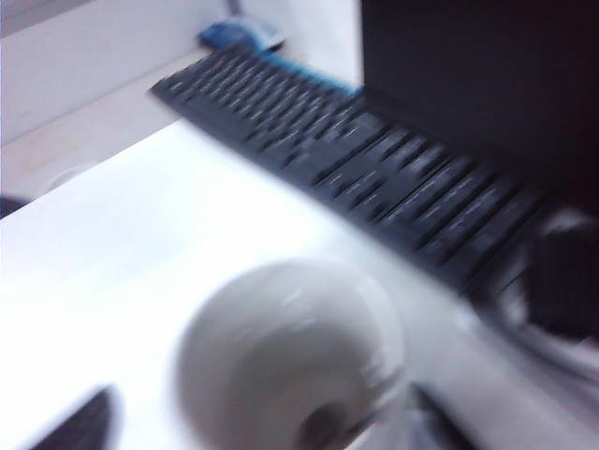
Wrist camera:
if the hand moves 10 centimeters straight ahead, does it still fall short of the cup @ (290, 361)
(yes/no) No.
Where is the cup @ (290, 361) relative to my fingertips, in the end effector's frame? Right 0.1 centimeters, down 7.7 centimeters and forward 7.4 centimeters.
